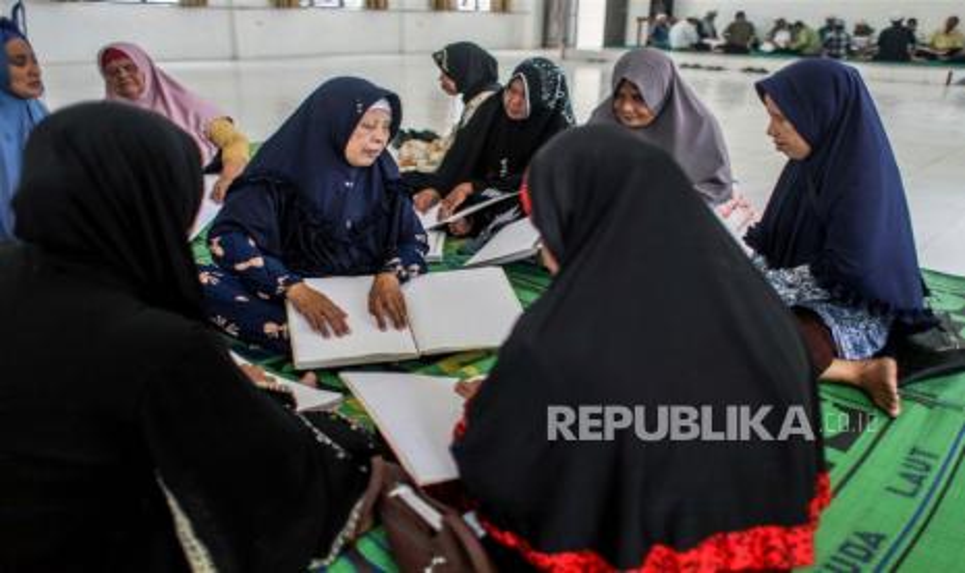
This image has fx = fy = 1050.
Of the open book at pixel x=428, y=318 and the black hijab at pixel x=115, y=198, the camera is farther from the open book.
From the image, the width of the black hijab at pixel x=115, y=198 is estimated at 36cm.
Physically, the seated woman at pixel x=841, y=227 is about 80cm in length.
